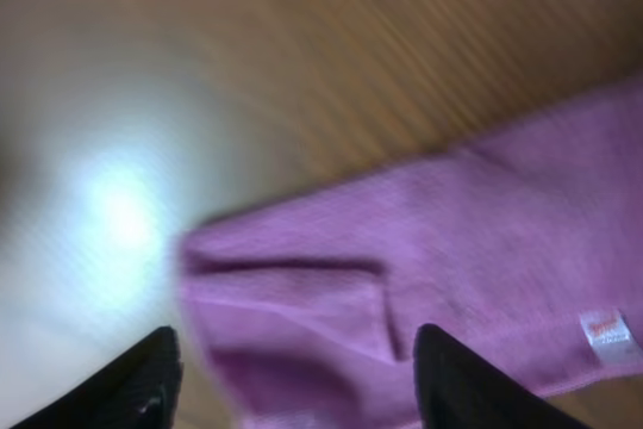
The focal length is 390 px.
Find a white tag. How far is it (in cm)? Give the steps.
Location: (613, 344)
Endpoints: (593, 349), (627, 328)
Span in pixels = √((627 - 593)² + (349 - 328)²) = 40 px
Physical span ≈ 2.4 cm
Depth = focal length × physical span / span in pixels = 390 × 2.4 / 40 = 23.4 cm
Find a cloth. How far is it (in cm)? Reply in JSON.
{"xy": [505, 236], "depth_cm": 23.3}
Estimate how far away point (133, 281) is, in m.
0.263
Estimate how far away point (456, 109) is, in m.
0.219
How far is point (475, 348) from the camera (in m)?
0.252
